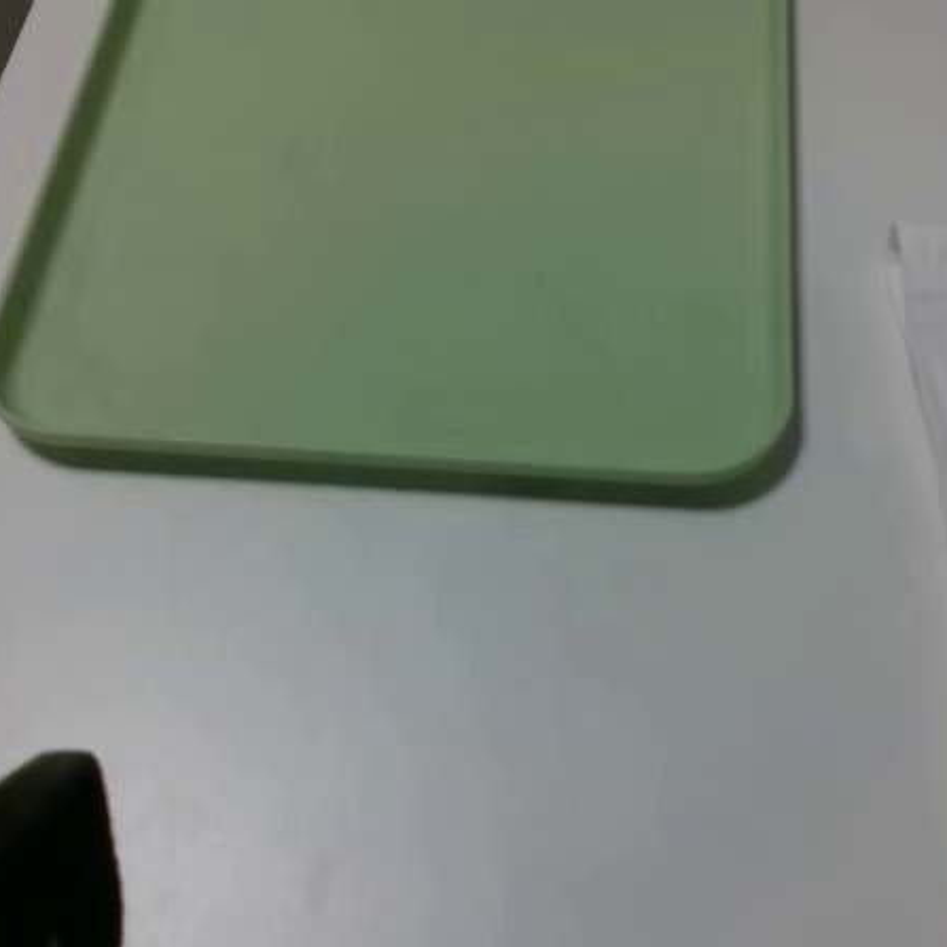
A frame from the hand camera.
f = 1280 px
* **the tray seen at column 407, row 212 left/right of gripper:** left
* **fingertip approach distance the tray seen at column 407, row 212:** 0.31 m
